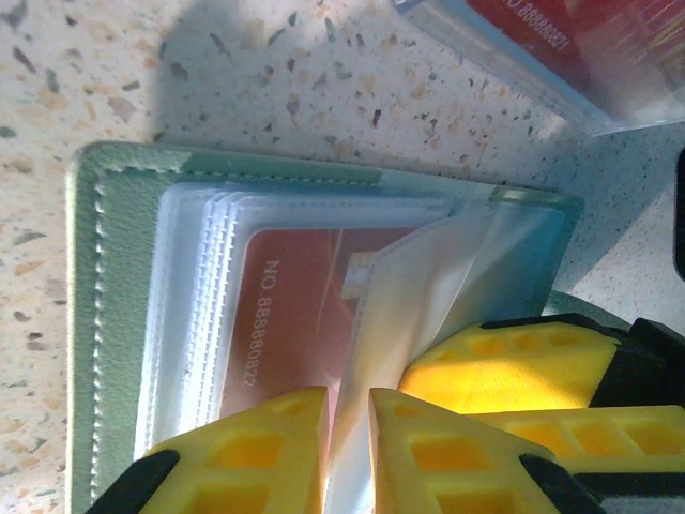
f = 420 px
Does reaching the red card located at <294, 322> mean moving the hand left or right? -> left
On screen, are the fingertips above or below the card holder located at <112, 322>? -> below
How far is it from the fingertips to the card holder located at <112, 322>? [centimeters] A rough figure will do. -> 5
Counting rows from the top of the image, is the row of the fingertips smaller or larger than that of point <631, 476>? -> smaller
